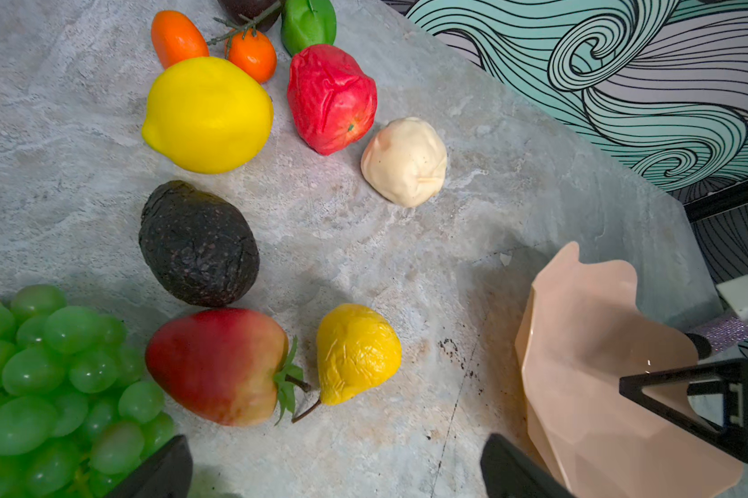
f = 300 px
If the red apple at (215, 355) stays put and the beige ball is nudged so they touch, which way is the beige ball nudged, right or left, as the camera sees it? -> left
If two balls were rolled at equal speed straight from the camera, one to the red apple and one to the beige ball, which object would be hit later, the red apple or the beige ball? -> the beige ball
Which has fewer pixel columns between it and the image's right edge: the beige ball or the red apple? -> the beige ball
